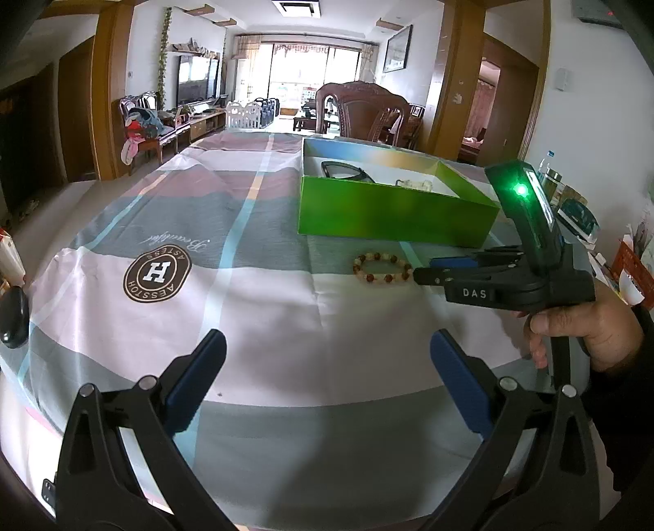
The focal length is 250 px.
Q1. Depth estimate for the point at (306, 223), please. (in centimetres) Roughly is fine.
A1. 28 cm

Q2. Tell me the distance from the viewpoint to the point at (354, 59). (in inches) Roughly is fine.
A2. 174 in

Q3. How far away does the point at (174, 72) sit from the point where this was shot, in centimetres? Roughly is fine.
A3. 258 cm

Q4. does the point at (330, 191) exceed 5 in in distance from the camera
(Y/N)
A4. Y

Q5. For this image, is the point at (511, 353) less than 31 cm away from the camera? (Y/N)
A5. Y

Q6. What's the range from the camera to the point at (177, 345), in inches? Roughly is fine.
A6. 6 in

